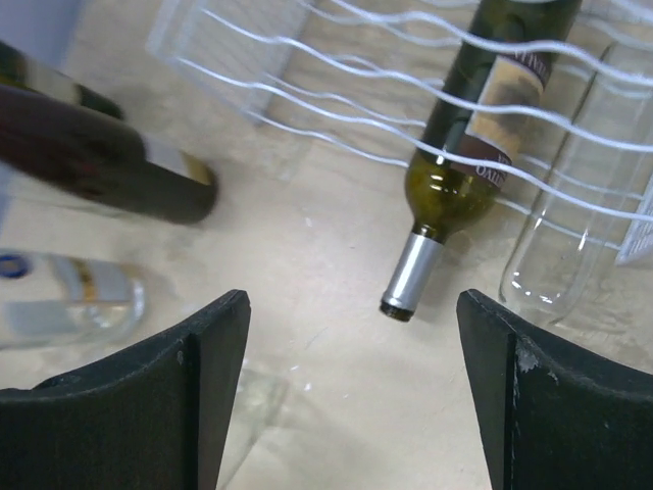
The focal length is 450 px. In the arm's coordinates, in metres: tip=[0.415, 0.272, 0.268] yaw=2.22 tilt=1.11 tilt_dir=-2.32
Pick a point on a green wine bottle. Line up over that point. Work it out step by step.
Green wine bottle: pixel (452, 189)
Going straight down, the gripper lands at: (447, 321)
Offset right in the image ≈ 0.016 m
Offset up in the image ≈ 0.094 m
Image right, in the arm's axes = (cos(yaw), sin(yaw)) = (cos(2.22), sin(2.22)) = (-0.605, 0.797)
Image up, in the arm's axes = (-sin(yaw), cos(yaw)) = (-0.797, -0.605)
Move = offset right × image right + offset up × image up = 0.016 × (-0.605, 0.797) + 0.094 × (-0.797, -0.605) = (-0.085, -0.044) m
Goal = tip + move = (0.415, 0.272) + (-0.085, -0.044) = (0.330, 0.228) m
Distance to move = √((-0.085)² + (-0.044)²) = 0.096 m
Lined up to begin with (within 0.02 m)? 0.096 ≥ 0.02, so no
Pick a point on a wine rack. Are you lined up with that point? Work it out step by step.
Wine rack: pixel (230, 41)
Going straight down, the gripper lands at: (447, 321)
Offset right in the image ≈ -0.167 m
Offset up in the image ≈ 0.241 m
Image right, in the arm's axes = (cos(yaw), sin(yaw)) = (cos(2.22), sin(2.22)) = (-0.605, 0.797)
Image up, in the arm's axes = (-sin(yaw), cos(yaw)) = (-0.797, -0.605)
Move = offset right × image right + offset up × image up = -0.167 × (-0.605, 0.797) + 0.241 × (-0.797, -0.605) = (-0.091, -0.279) m
Goal = tip + move = (0.415, 0.272) + (-0.091, -0.279) = (0.324, -0.007) m
Distance to move = √((-0.091)² + (-0.279)²) = 0.293 m
Lined up (within 0.02 m)? 0.293 ≥ 0.02, so no
